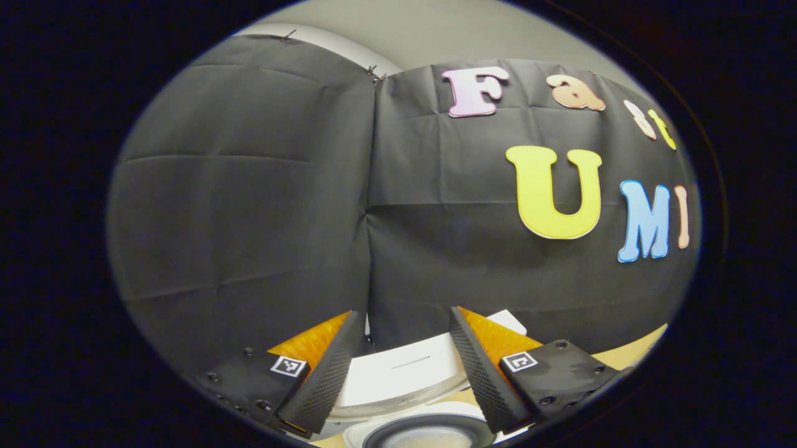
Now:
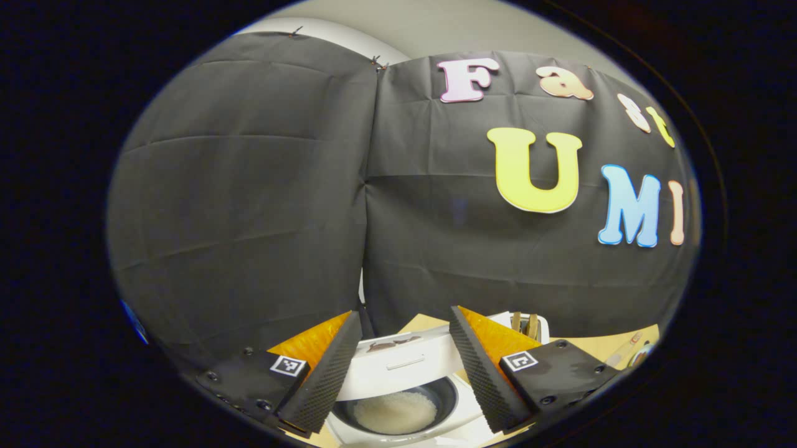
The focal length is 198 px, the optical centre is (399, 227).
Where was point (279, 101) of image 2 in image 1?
[277, 115]
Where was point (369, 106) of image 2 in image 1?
[362, 122]
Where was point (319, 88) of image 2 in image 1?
[314, 104]
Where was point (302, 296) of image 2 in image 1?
hidden
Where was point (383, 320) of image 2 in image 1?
hidden
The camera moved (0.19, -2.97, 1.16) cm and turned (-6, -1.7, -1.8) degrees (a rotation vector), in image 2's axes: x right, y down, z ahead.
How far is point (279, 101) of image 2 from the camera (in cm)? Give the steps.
In image 1: (277, 115)
Lens distortion: too large to triangulate
Estimated depth ≈ 41.6 cm
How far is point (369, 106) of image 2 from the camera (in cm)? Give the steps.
In image 1: (362, 122)
Lens distortion: too large to triangulate
Estimated depth ≈ 68.4 cm
